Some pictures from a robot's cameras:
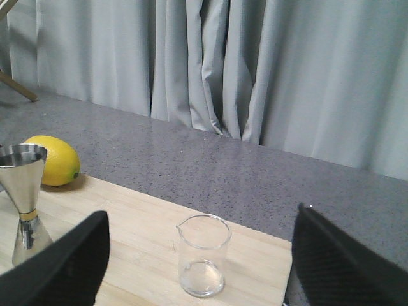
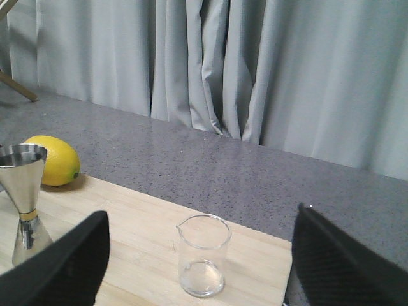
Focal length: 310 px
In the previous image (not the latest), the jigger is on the left.
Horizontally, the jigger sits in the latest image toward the left.
